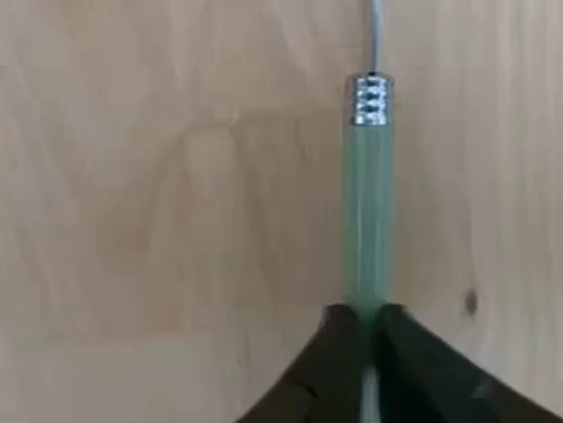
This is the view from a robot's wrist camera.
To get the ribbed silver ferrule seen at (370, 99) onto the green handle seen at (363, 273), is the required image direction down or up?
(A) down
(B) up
A
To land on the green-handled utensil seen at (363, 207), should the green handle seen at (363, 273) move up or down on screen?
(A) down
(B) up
B
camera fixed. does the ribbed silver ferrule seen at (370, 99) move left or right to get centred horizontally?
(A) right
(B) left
B
